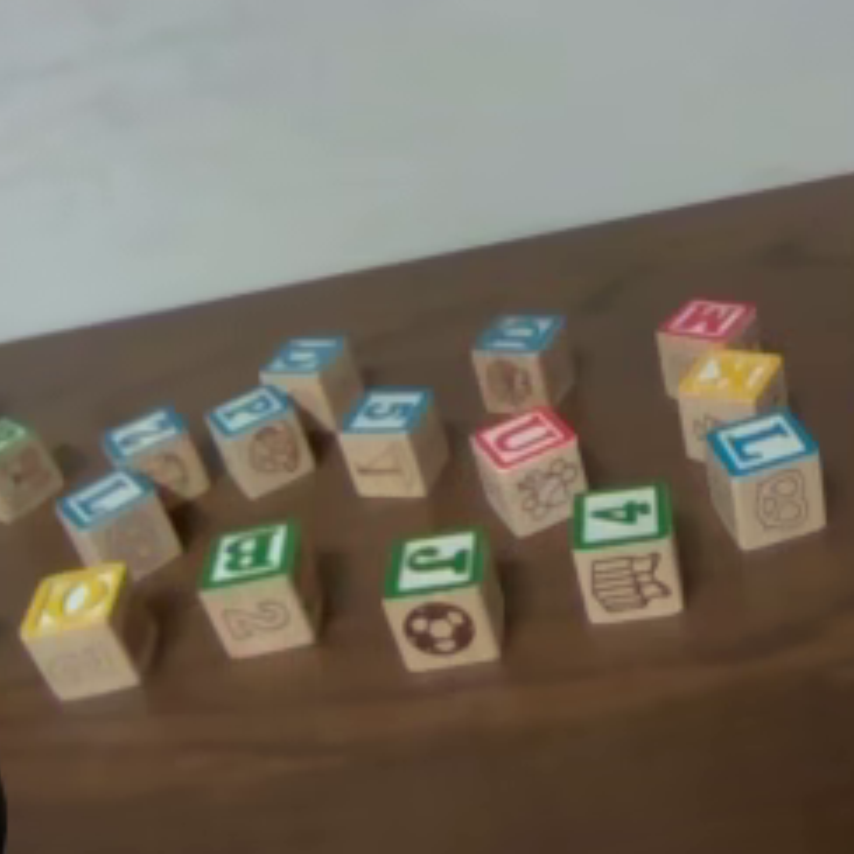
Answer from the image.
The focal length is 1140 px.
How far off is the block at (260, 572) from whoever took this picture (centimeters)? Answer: Roughly 36.0 centimeters from the viewpoint.
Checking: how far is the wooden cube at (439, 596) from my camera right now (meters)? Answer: It's about 0.338 meters away.
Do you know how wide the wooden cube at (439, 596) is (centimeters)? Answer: Roughly 3.3 centimeters.
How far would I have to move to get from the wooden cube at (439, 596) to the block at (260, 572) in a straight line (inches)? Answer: They're about 2.5 inches apart.
